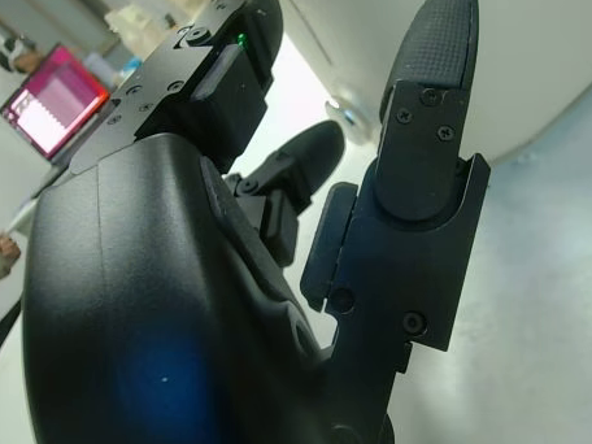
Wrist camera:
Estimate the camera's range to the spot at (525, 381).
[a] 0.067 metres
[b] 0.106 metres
b
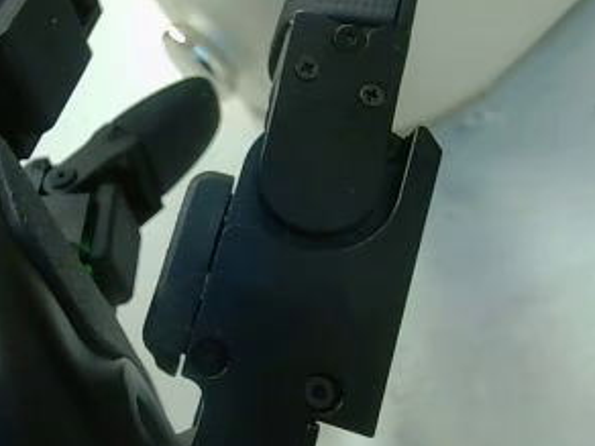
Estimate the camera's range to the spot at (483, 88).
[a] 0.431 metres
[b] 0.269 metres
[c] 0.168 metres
c
